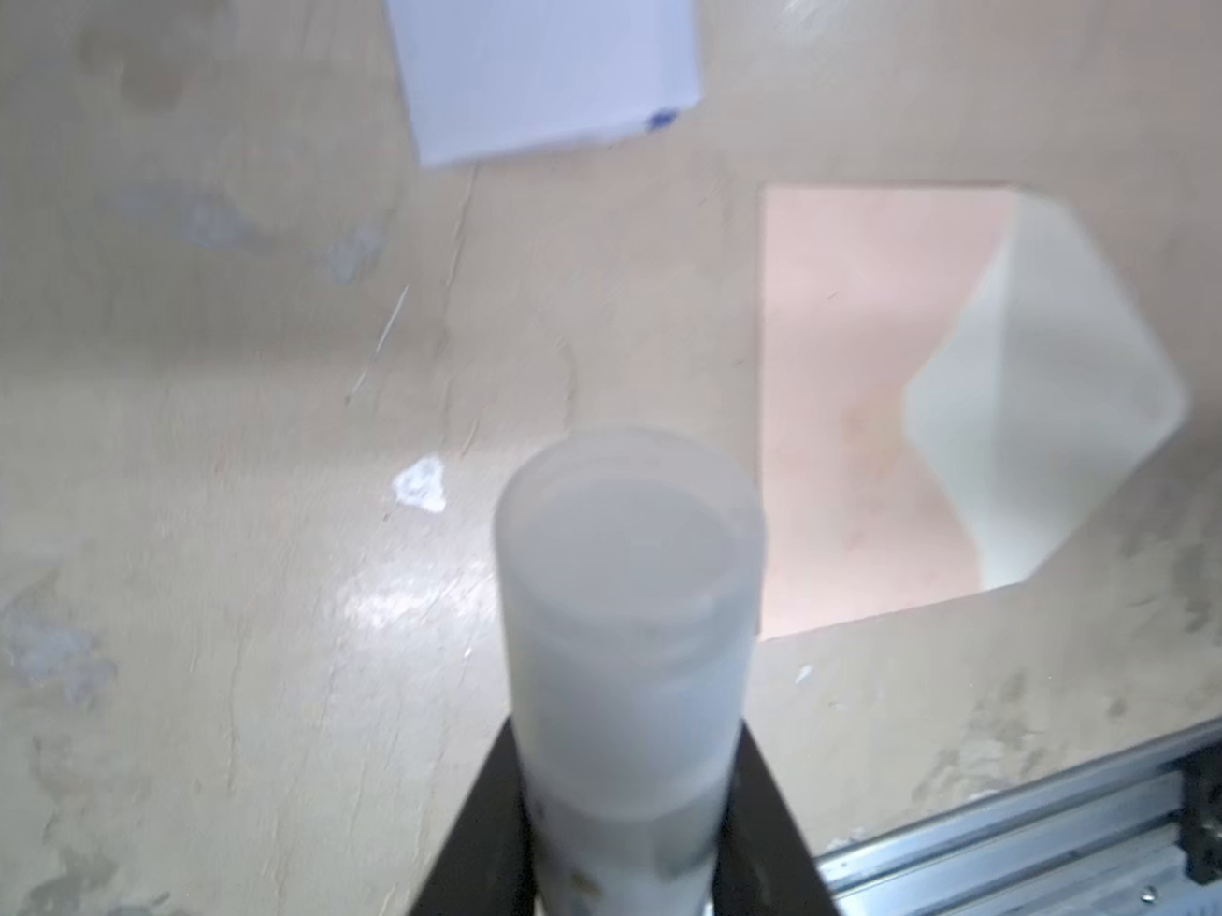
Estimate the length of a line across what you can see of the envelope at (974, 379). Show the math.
Physical span ≈ 16.2 cm
Edges: (974, 187), (974, 593)
Span in the image = 593 - 187 = 406 px
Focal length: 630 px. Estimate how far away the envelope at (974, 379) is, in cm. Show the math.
Distance from the camera = focal length · physical span / span in the image = 630 · 16.2 / 406 = 25.1 cm
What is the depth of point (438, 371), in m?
0.199
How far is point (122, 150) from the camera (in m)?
0.168
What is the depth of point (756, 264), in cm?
22.6
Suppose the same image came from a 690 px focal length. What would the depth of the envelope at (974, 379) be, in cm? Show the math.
Distance from the camera = focal length · physical span / span in the image = 690 · 16.2 / 406 = 27.5 cm
